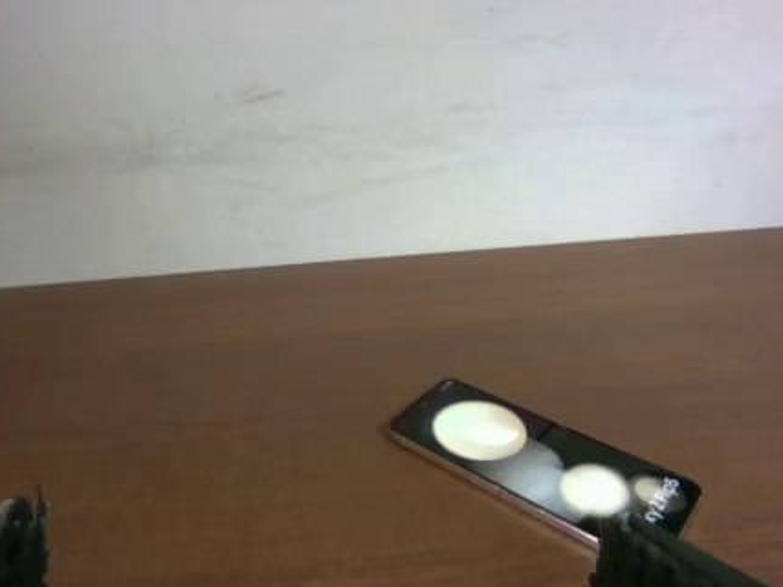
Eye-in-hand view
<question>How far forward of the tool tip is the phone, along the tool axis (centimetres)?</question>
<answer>20.4 centimeters</answer>
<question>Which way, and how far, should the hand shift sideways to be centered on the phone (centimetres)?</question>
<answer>right by 11.6 centimeters</answer>
